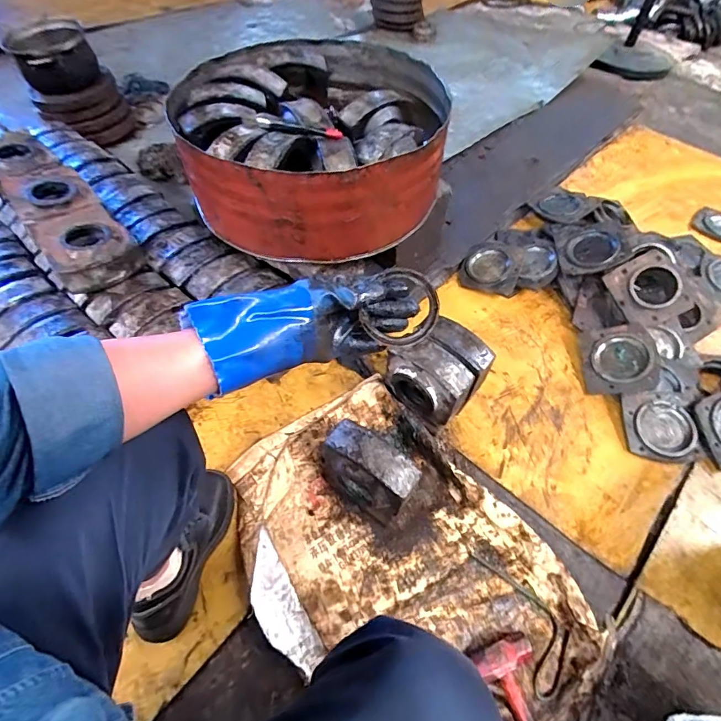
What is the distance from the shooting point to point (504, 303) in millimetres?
1049

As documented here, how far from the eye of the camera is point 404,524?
29.77 inches

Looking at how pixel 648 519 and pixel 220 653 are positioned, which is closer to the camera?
pixel 220 653

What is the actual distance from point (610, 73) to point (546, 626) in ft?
7.177

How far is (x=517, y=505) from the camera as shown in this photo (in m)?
0.789

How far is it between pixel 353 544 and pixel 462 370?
0.353 meters

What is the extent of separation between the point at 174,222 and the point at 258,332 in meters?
0.787

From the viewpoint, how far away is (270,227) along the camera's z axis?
805 mm

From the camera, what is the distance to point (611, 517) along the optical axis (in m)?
0.769

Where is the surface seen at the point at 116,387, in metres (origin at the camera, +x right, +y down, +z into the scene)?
(-0.197, 0.022, 0.348)

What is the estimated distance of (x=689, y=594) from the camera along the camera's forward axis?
0.699m

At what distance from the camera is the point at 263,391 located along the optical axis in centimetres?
92.2

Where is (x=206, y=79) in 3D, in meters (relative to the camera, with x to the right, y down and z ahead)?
(-0.374, -0.680, 1.046)

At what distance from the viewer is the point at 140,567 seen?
42.4cm

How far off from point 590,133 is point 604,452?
124.9cm

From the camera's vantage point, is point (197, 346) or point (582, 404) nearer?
point (197, 346)

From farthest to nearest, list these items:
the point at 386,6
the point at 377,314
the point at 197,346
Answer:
1. the point at 386,6
2. the point at 377,314
3. the point at 197,346

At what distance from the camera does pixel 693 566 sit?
72.1cm

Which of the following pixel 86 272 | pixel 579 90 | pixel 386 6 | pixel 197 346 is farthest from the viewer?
pixel 386 6

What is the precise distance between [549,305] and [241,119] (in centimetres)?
80.6

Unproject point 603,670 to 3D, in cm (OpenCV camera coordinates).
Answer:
(34.9, 44.6, 62.1)

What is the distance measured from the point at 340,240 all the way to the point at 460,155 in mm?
805

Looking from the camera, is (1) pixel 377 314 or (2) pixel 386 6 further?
(2) pixel 386 6
